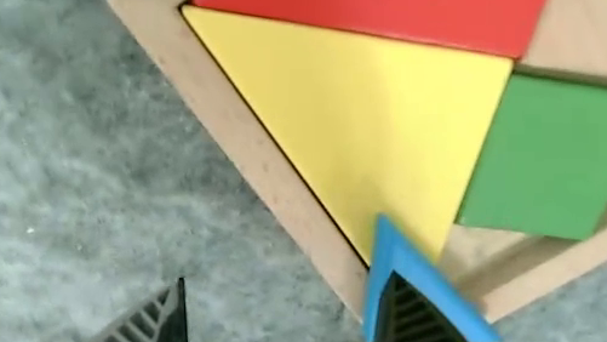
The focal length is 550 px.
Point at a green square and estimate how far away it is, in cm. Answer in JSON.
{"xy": [561, 141], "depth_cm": 12.3}
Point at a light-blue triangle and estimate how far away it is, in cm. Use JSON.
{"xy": [394, 255], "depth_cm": 12.9}
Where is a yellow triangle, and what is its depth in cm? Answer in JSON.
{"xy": [381, 121], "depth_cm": 12.0}
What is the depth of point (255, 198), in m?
0.135
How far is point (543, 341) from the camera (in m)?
0.165
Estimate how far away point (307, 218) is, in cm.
13.1
